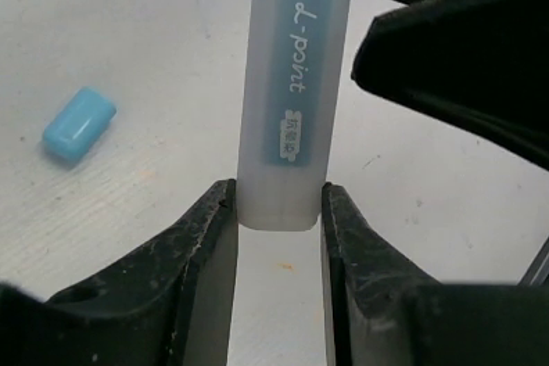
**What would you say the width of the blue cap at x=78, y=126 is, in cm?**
2.4 cm.

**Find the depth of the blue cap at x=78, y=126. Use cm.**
29.8 cm.

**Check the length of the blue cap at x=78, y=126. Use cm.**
4.2 cm.

